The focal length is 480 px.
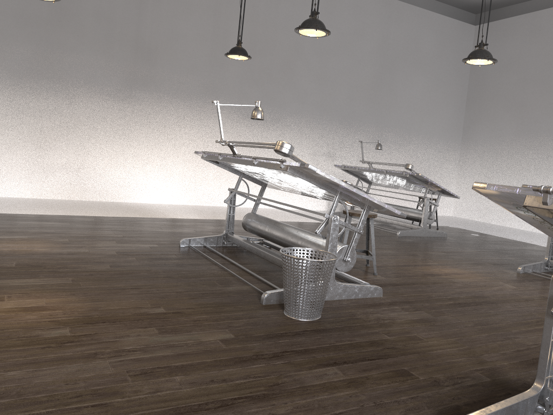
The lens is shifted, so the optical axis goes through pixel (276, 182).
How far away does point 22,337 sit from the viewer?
2168 mm

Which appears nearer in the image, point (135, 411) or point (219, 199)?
point (135, 411)

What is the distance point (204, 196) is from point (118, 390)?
6.37m

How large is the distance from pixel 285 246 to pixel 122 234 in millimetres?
1843

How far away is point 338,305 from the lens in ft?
10.4

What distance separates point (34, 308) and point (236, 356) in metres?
1.17

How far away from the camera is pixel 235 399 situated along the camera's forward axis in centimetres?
182

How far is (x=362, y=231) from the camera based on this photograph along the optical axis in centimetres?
338

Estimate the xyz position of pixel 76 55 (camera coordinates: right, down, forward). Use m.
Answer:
(-2.90, -1.85, 6.96)

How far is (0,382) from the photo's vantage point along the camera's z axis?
5.80 ft

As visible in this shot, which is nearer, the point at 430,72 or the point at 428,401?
the point at 428,401

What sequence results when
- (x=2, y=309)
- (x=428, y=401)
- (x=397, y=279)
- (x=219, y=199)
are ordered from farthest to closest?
(x=219, y=199)
(x=397, y=279)
(x=2, y=309)
(x=428, y=401)

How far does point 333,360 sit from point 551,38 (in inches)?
369

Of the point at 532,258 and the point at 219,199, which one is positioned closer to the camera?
the point at 532,258

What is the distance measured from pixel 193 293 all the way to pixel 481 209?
8835 millimetres

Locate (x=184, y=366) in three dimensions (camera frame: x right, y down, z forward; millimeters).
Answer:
(-392, 786, 2050)

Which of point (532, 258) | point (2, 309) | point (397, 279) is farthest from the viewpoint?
point (532, 258)

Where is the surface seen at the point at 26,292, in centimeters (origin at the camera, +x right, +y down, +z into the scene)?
(-146, 64, 279)

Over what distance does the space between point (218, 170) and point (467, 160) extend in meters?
5.91

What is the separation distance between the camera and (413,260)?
16.6ft

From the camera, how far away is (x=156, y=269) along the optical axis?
358 centimetres

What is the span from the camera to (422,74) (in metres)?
10.2

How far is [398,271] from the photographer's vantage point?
14.5ft
